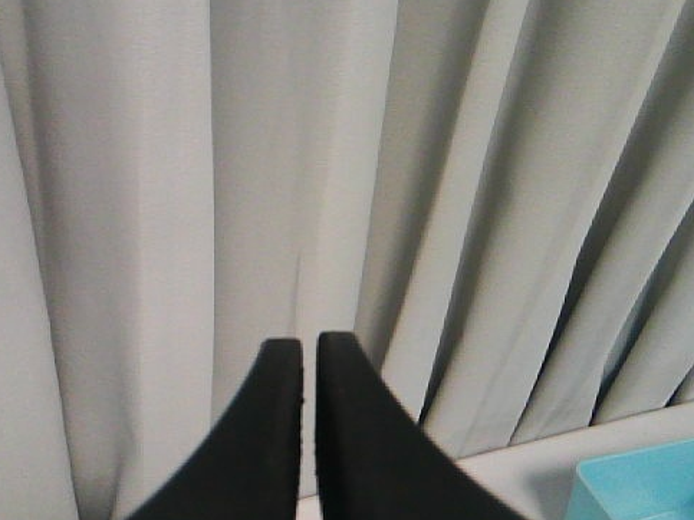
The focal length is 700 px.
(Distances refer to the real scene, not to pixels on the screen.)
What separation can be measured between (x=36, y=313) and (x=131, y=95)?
16.2 centimetres

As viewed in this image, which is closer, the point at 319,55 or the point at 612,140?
the point at 319,55

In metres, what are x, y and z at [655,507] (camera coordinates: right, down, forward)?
(0.297, 0.237, 0.713)

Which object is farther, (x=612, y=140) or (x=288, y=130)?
(x=612, y=140)

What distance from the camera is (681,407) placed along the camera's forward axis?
859mm

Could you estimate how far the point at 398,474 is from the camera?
0.08 m

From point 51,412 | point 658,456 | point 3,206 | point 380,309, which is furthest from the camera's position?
point 658,456

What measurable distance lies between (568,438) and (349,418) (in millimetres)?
768

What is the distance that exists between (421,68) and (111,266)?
23.4 cm

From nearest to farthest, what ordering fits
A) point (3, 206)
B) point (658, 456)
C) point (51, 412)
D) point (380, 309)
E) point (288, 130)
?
point (3, 206)
point (288, 130)
point (51, 412)
point (380, 309)
point (658, 456)

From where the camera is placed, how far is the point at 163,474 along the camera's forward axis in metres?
0.57

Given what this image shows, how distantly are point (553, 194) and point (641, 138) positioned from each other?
107 millimetres

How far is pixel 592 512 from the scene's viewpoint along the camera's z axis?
24.10 inches

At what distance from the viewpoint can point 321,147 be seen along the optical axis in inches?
16.71

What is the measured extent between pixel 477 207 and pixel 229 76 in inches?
9.56

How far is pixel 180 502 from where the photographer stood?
72mm

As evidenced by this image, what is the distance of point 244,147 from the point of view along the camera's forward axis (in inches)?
16.94

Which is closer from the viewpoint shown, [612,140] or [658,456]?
[612,140]

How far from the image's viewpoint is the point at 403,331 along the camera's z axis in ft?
1.84

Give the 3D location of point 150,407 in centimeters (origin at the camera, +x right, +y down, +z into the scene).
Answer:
(-14.0, 10.4, 51.0)

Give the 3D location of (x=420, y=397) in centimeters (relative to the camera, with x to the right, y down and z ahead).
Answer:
(6.4, 12.0, 63.6)

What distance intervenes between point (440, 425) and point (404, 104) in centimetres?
34.8

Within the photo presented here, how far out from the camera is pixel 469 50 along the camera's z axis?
0.46 meters
